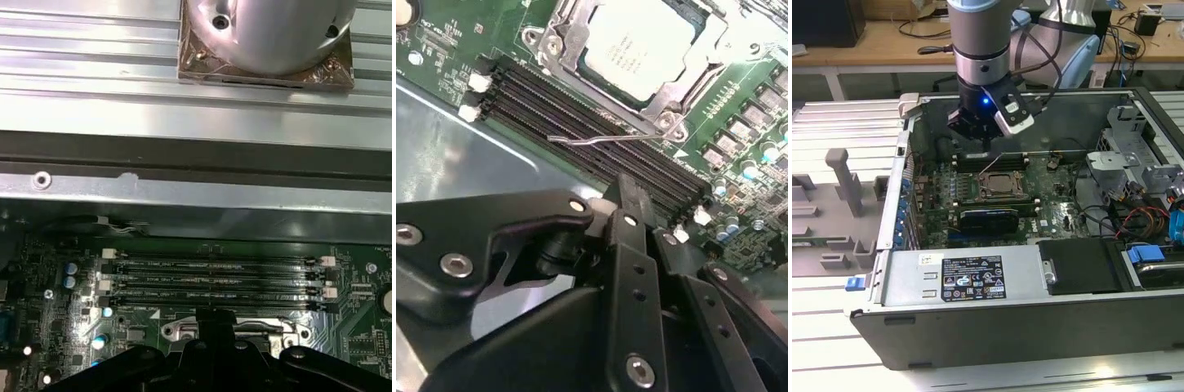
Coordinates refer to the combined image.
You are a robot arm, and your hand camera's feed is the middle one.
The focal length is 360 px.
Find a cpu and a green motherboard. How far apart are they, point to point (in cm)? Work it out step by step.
Cpu: pixel (639, 42), depth ≈ 17.0 cm
Green motherboard: pixel (767, 133), depth ≈ 19.7 cm
Difference across the image ≈ 8.3 cm
Depth difference = 19.7 - 17.0 = 2.7 cm
Total distance = sqrt(difference across the image^2 + depth difference^2) = sqrt(8.3^2 + 2.7^2) = 8.7 cm
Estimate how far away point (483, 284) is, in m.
0.073
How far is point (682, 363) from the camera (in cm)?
8.0
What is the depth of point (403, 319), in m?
0.068
